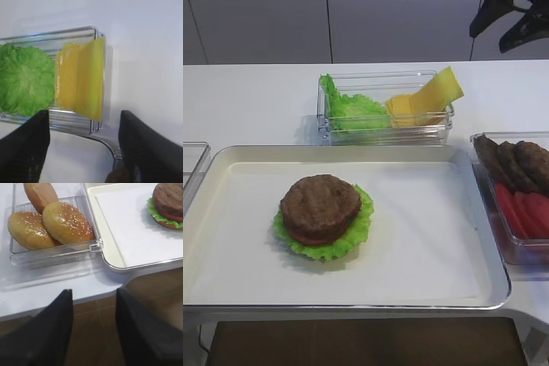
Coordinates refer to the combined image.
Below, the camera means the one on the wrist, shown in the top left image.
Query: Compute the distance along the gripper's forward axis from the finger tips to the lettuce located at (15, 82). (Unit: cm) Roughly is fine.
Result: Close to 20 cm.
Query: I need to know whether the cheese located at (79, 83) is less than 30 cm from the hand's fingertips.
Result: Yes
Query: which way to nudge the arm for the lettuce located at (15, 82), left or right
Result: That's left.
